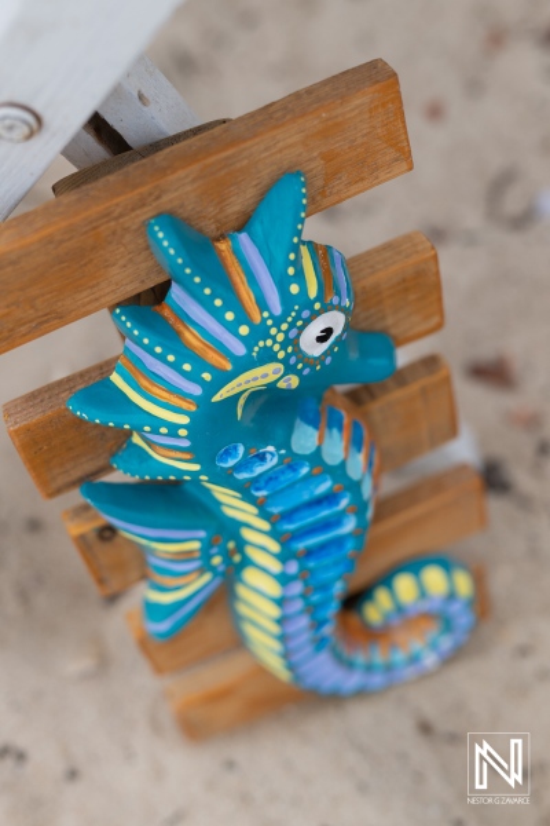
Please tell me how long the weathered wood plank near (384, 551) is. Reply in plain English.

At its longest, the weathered wood plank near (384, 551) measures roughly 173 millimetres.

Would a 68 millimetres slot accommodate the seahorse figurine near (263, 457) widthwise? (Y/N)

N

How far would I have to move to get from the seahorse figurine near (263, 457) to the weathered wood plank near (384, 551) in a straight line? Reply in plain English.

The distance from the seahorse figurine near (263, 457) to the weathered wood plank near (384, 551) is 168 millimetres.

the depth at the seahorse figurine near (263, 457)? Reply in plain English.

Looking through the camera, the seahorse figurine near (263, 457) is about 618 millimetres away.

